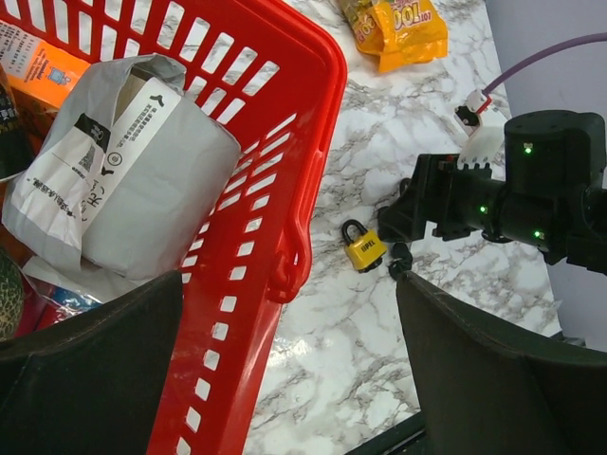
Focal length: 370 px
Does the end effector need a leftward or rightward shift to align with the padlock at column 365, row 251?
a: left b: right
b

how much further does the gripper need to advance to be level with the padlock at column 365, row 251
a: 21.0 cm b: 32.4 cm
a

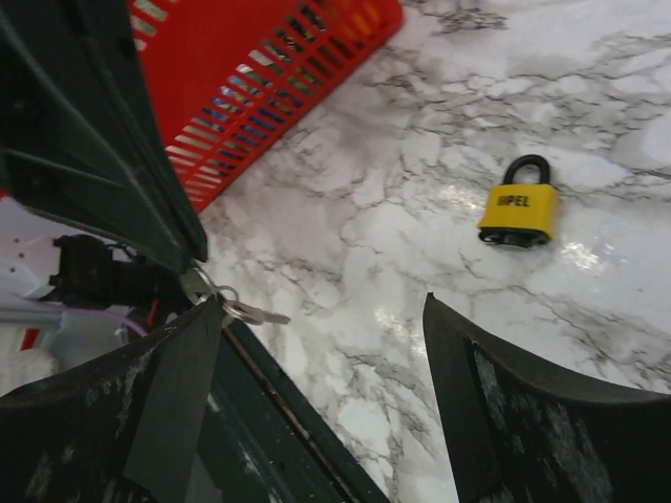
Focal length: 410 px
Does the end effector need a leftward or rightward shift to align with the padlock?
a: right b: left
a

how much further does the gripper need to advance to be level with the padlock
a: 8.2 cm b: 12.0 cm
b

